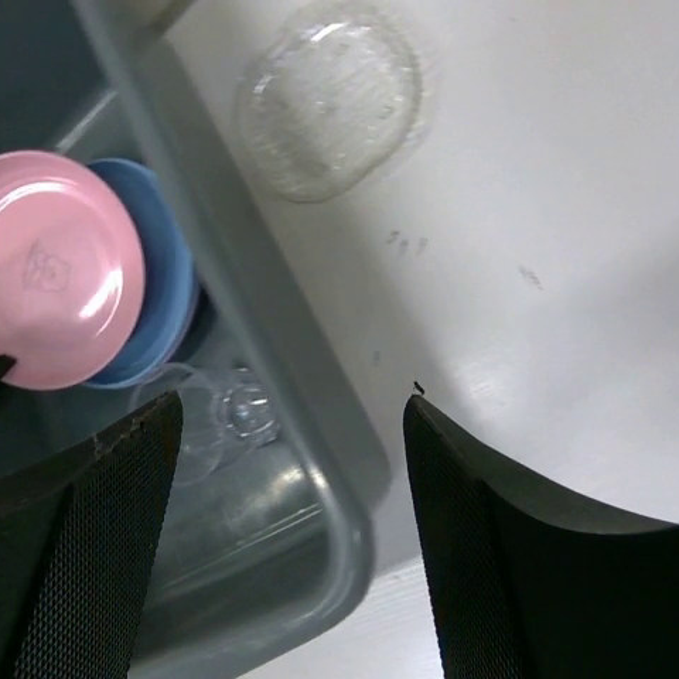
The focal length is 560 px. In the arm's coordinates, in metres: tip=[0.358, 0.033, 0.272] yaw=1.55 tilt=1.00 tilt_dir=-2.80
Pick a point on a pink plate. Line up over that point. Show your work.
Pink plate: at (37, 275)
Where the gripper would land: (491, 375)
Offset right in the image ≈ -0.367 m
Offset up in the image ≈ 0.082 m
Image right, in the arm's axes = (cos(yaw), sin(yaw)) = (cos(1.55), sin(1.55)) = (0.021, 1.000)
Image up, in the arm's axes = (-sin(yaw), cos(yaw)) = (-1.000, 0.021)
Move = offset right × image right + offset up × image up = -0.367 × (0.021, 1.000) + 0.082 × (-1.000, 0.021) = (-0.090, -0.365) m
Target = tip + move = (0.358, 0.033) + (-0.090, -0.365) = (0.268, -0.332) m
Distance to move = √((-0.090)² + (-0.365)²) = 0.376 m
Lined up before moving (within 0.02 m)? 0.376 ≥ 0.02, so no
